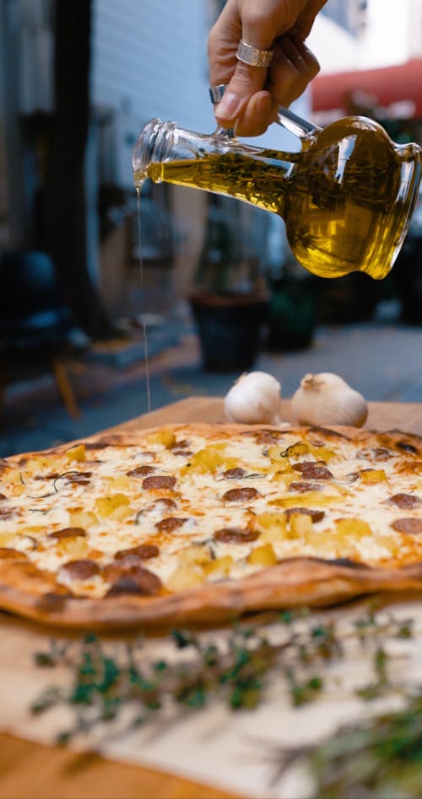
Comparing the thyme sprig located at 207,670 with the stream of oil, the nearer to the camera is the thyme sprig.
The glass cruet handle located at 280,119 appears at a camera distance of 91.2 cm.
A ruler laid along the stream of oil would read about 18.7 cm.
